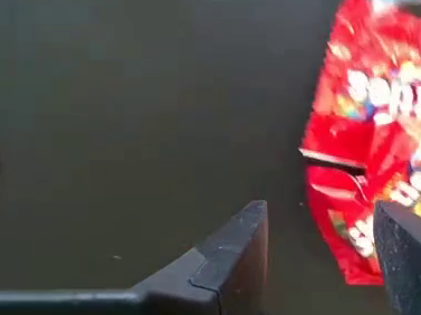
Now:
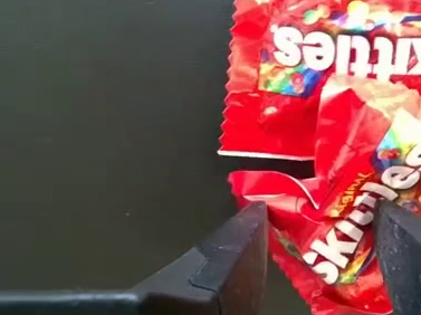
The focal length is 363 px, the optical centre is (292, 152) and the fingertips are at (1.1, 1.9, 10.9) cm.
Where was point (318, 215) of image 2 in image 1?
[365, 201]
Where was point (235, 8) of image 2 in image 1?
[323, 57]
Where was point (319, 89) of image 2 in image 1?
[376, 116]
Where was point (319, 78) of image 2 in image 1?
[377, 110]
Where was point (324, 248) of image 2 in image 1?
[364, 227]
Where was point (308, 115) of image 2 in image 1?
[366, 134]
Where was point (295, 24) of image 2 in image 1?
[365, 72]
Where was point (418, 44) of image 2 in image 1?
out of view
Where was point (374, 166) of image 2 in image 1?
[407, 172]
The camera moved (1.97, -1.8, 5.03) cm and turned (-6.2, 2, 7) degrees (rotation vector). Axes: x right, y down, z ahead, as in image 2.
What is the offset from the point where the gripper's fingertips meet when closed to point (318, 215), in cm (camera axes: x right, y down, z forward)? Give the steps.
In image 1: (365, 201)
Lens distortion: small
Corrected for the turn = (365, 201) rotated by (6.2, -2, -7) degrees = (354, 153)
Disparity in y = 153 - 215 = -62 px
Pixels from centre = 153 - 152 = 1 px
Depth = (focal length · move down - pixels from centre · move ahead) / disparity = (363 · (-1.8) - 1 · 5.03) / (-62) = (-653.4 - 5.03) / (-62) = -658.43 / (-62) = 10.6 cm
Right of the camera = (x - centre x) · depth / focal length = (318 - 292) · 10.6 / 363 = 0.8 cm
Down from the camera = (y - centre y) · depth / focal length = (215 - 152) · 10.6 / 363 = 1.8 cm
Offset = (right, down, depth) - fingertips = (0.8, 1.8, 10.6) - (1.1, 1.9, 10.9) = (-0.3, -0.1, -0.3) cm
Between the fingers? yes
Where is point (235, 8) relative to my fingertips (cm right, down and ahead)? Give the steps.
In image 1: (323, 57)
Lens distortion: small
Corrected for the turn = (323, 57) rotated by (6.2, -2, -7) degrees = (297, 12)
Disparity in x = 297 - 235 = 62 px
Pixels from centre = 297 - 292 = 5 px
Depth = (focal length · move right - pixels from centre · move ahead) / disparity = (363 · 1.97 - 5 · 5.03) / 62 = (715.11 - 25.15) / 62 = 689.96 / 62 = 11.1 cm
Right of the camera = (x - centre x) · depth / focal length = (235 - 292) · 11.1 / 363 = -1.7 cm
Down from the camera = (y - centre y) · depth / focal length = (8 - 152) · 11.1 / 363 = -4.4 cm
Offset = (right, down, depth) - fingertips = (-1.7, -4.4, 11.1) - (1.1, 1.9, 10.9) = (-2.8, -6.3, 0.2) cm
Between the fingers? no
